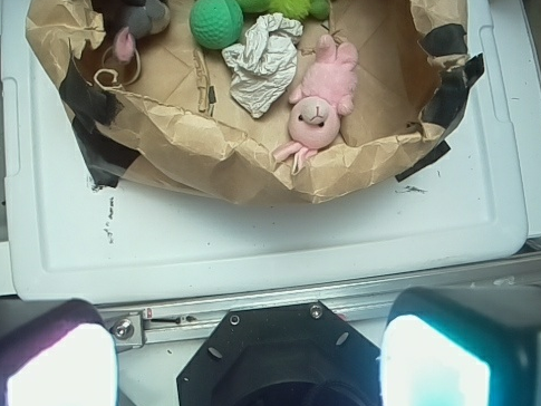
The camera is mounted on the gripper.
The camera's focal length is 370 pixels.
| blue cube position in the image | Not found |
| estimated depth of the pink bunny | 10.3 inches |
